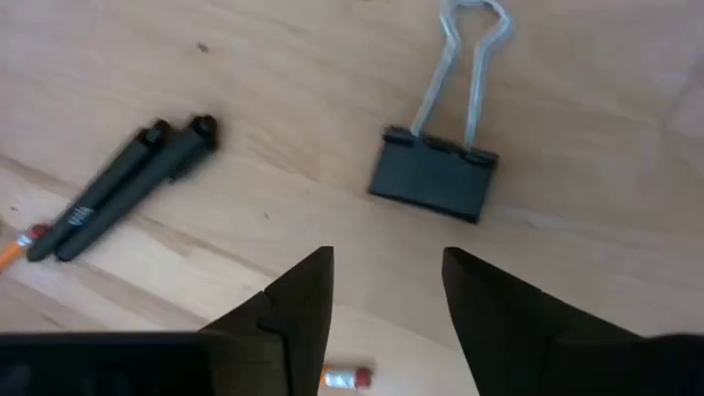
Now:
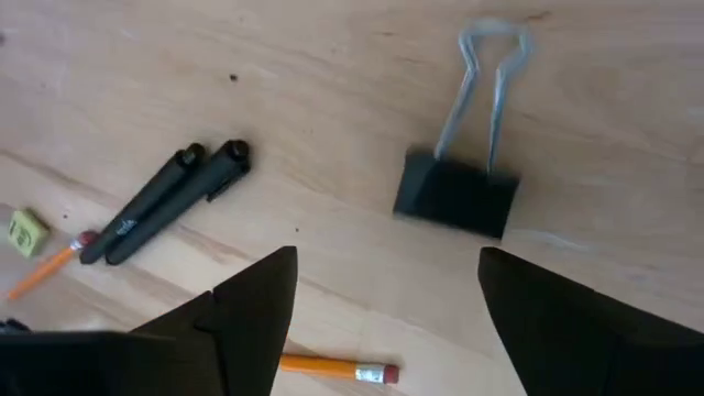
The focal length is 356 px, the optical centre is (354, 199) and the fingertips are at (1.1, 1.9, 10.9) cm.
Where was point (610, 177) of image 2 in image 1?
[588, 149]
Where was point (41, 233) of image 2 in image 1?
out of view
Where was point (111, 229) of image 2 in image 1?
[64, 220]
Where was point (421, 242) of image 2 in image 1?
[395, 226]
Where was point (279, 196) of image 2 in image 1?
[248, 177]
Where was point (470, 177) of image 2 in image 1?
[447, 157]
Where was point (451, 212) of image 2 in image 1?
[427, 192]
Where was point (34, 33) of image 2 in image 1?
out of view
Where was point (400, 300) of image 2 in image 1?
[371, 292]
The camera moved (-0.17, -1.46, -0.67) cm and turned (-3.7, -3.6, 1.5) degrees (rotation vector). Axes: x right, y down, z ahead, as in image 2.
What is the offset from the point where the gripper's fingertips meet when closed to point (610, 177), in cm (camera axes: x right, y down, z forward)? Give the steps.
In image 1: (588, 149)
Lens distortion: small
Corrected for the turn = (588, 149) rotated by (3.7, 3.6, -1.5) degrees = (623, 116)
Shift in y = 116 - 177 = -61 px
Pixels from centre = 116 - 199 = -83 px
Depth = (focal length × move down - pixels from centre × move ahead) / shift = (356 × (-1.46) - (-83) × (-0.67)) / (-61) = (-519.76 - 55.61) / (-61) = -575.37 / (-61) = 9.4 cm
Right of the camera = (x - centre x) × depth / focal length = (610 - 354) × 9.4 / 356 = 6.8 cm
Down from the camera = (y - centre y) × depth / focal length = (177 - 199) × 9.4 / 356 = -0.6 cm
From the fingertips = (right, down, depth) - fingertips = (6.8, -0.6, 9.4) - (1.1, 1.9, 10.9) = (5.7, -2.5, -1.5) cm
Would closing now pinch that exact spot? no
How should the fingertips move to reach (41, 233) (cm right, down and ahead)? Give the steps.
In image 1: out of view, so can't triangulate
Depth by eye ≈ 23.0 cm
Right of the camera ≈ -20.5 cm
Down from the camera ≈ 2.3 cm
From the fingertips = (right, down, depth) - fingertips = (-20.5, 2.3, 23.0) - (1.1, 1.9, 10.9) = (-21.6, 0.4, 12.1) cm
Would closing now pinch that exact spot? no
